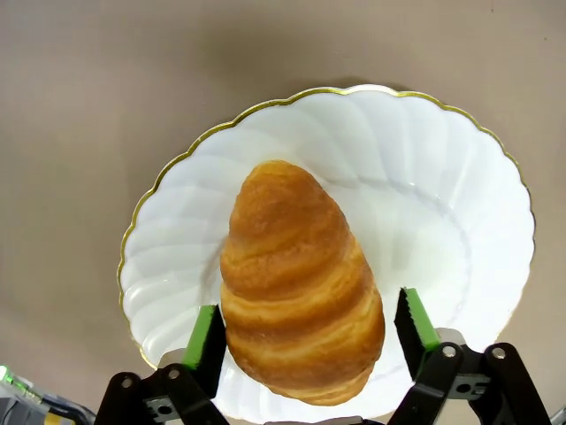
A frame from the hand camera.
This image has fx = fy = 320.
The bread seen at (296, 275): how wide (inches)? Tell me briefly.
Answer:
roughly 2.2in
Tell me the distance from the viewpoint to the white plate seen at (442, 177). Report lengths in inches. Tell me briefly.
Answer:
It's about 4.8in away.
